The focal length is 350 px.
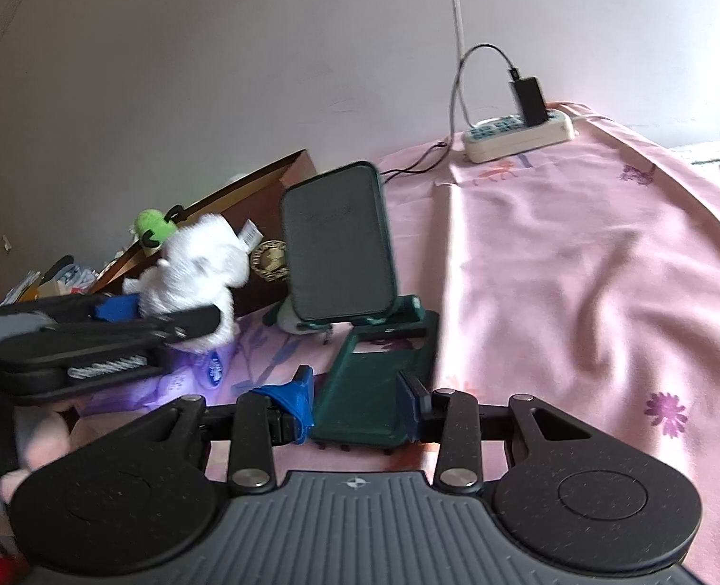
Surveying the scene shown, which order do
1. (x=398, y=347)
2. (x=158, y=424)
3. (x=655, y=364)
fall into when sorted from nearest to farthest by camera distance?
(x=158, y=424) → (x=655, y=364) → (x=398, y=347)

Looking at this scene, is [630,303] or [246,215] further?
[246,215]

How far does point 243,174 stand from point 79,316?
613 mm

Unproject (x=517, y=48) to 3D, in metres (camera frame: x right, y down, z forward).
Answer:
(0.305, -0.470, 0.514)

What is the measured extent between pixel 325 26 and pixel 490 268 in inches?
23.64

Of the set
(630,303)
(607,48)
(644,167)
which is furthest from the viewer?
(607,48)

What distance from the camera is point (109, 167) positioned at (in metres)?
0.78

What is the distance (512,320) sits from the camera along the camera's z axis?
0.21m

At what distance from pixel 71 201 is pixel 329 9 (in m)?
1.00

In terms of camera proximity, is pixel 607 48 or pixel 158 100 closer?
pixel 607 48

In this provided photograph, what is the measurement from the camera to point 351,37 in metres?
0.56

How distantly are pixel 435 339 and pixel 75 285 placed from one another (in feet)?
3.59

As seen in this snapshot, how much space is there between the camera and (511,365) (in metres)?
0.18

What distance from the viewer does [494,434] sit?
0.08 m

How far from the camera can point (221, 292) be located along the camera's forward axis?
205mm

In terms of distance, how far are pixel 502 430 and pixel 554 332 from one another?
12.9 centimetres

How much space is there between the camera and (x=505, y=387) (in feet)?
0.57

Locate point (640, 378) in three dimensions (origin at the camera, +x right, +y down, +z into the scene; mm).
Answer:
(140, 43, 131)

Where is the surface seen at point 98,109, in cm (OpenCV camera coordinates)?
(-71.9, -50.2, 67.5)

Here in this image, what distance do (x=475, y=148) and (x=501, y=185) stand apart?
0.11m

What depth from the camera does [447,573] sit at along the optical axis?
3.6cm

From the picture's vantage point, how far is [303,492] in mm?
53

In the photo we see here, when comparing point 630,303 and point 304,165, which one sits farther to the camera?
point 304,165
